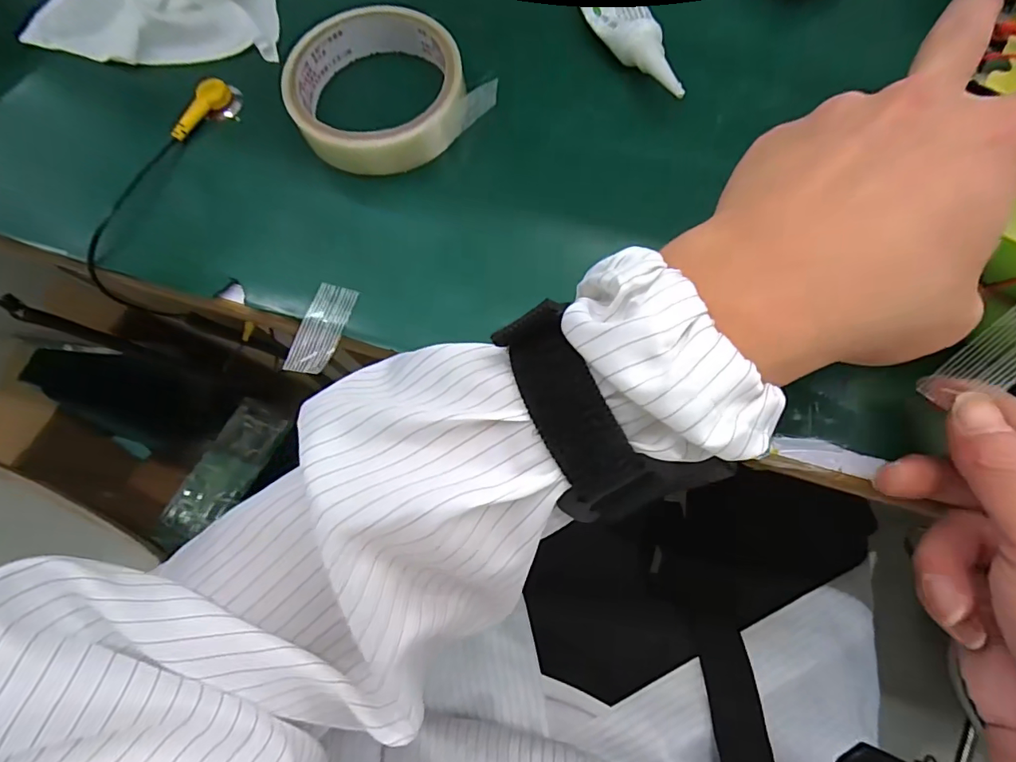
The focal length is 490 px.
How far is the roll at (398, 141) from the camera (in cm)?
26.3
